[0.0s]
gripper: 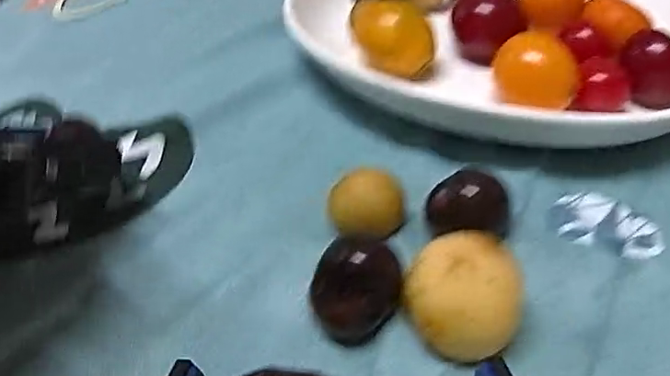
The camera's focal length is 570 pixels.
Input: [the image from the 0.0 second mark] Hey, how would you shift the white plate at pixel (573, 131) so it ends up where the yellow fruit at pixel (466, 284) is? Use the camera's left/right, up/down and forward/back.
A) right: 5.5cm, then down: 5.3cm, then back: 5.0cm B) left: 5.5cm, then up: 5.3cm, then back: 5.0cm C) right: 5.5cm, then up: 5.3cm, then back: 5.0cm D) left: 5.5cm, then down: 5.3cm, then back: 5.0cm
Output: D) left: 5.5cm, then down: 5.3cm, then back: 5.0cm
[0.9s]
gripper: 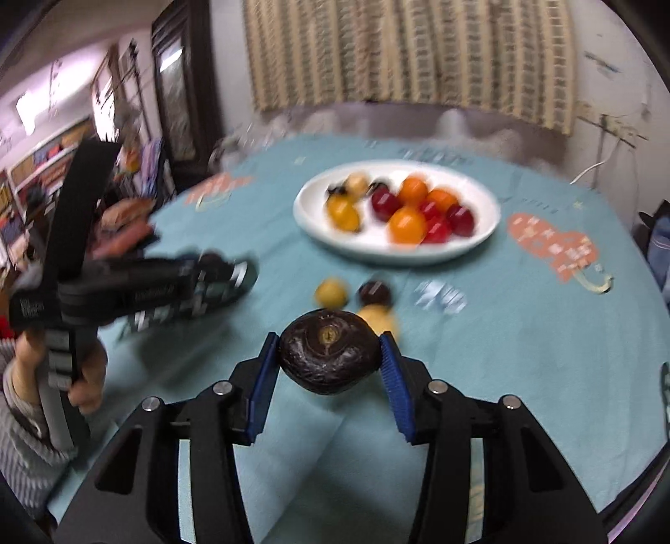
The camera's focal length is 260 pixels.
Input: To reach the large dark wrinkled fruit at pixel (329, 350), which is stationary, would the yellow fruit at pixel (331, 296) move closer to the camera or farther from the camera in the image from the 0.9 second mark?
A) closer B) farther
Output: A) closer
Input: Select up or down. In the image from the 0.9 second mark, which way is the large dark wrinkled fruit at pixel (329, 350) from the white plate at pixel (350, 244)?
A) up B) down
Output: B) down
